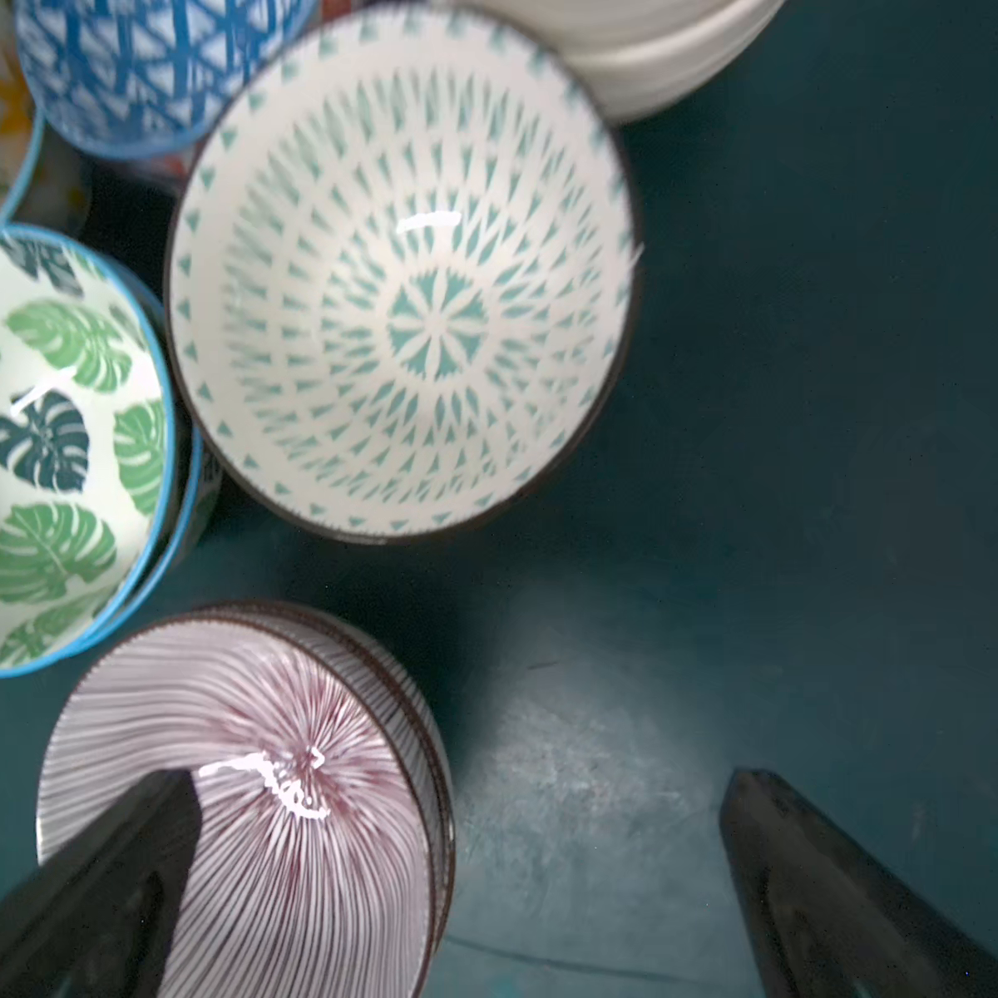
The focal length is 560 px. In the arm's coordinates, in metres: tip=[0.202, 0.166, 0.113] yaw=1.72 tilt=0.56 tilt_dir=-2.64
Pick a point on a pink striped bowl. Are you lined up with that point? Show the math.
Pink striped bowl: pixel (256, 694)
Where the gripper would land: (503, 663)
Error right in the picture: about -0.069 m
Error up in the picture: about -0.002 m
Picture right, in the arm's axes = (cos(yaw), sin(yaw)) = (cos(1.72), sin(1.72)) = (-0.149, 0.989)
Picture up, in the arm's axes = (-sin(yaw), cos(yaw)) = (-0.989, -0.149)
Move = error right * picture right + error up * picture up = -0.069 * (-0.149, 0.989) + (-0.002) * (-0.989, -0.149) = (0.012, -0.068) m
New position = tip + move = (0.202, 0.166) + (0.012, -0.068) = (0.214, 0.098) m
Distance to move = sqrt(0.012^2 + (-0.068)^2) = 0.069 m
Lined up (within 0.02 m)? 0.069 >= 0.02, so no
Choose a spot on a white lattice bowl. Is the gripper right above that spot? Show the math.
White lattice bowl: pixel (400, 275)
Where the gripper would land: (503, 663)
Error right in the picture: about -0.031 m
Error up in the picture: about 0.122 m
Picture right, in the arm's axes = (cos(yaw), sin(yaw)) = (cos(1.72), sin(1.72)) = (-0.149, 0.989)
Picture up, in the arm's axes = (-sin(yaw), cos(yaw)) = (-0.989, -0.149)
Move = error right * picture right + error up * picture up = -0.031 * (-0.149, 0.989) + 0.122 * (-0.989, -0.149) = (-0.116, -0.049) m
New position = tip + move = (0.202, 0.166) + (-0.116, -0.049) = (0.086, 0.117) m
Distance to move = sqrt((-0.116)^2 + (-0.049)^2) = 0.126 m
Lined up (within 0.02 m)? 0.126 >= 0.02, so no
